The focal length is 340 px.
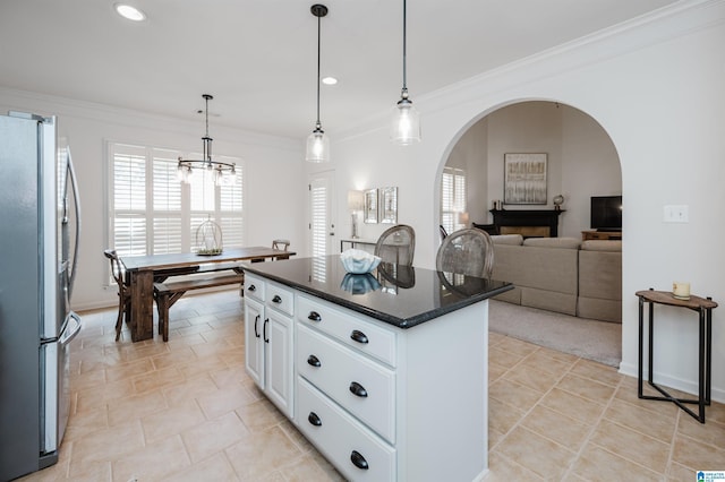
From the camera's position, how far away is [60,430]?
182 cm

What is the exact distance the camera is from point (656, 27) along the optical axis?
8.13 feet

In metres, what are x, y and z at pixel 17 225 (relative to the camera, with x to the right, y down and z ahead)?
(-1.60, -0.07, 1.56)

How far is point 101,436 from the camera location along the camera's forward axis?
6.44 ft

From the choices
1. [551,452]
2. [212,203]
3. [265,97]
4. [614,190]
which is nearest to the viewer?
[551,452]

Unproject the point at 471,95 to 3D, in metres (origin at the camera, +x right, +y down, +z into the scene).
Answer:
(1.20, -1.60, 3.70)

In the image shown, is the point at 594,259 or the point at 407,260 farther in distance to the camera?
the point at 594,259

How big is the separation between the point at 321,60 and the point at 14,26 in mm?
2413

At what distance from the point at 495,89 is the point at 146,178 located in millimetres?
4832

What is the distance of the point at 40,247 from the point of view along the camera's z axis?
161 cm

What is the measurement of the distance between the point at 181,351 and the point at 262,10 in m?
2.98

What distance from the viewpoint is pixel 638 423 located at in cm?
203

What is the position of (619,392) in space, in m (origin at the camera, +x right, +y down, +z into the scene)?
(1.82, 1.07, 2.40)

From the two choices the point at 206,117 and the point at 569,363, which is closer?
the point at 569,363

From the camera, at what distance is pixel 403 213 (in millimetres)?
4609

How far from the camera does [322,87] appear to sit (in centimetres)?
394

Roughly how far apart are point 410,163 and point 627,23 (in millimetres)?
2462

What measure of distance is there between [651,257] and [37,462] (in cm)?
402

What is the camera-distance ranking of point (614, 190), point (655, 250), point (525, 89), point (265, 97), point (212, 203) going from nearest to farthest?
point (655, 250) → point (525, 89) → point (265, 97) → point (212, 203) → point (614, 190)

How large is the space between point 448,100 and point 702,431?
11.6 ft

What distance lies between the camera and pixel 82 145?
4469 millimetres

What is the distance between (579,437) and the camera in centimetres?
192

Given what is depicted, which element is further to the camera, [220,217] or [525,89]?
[220,217]
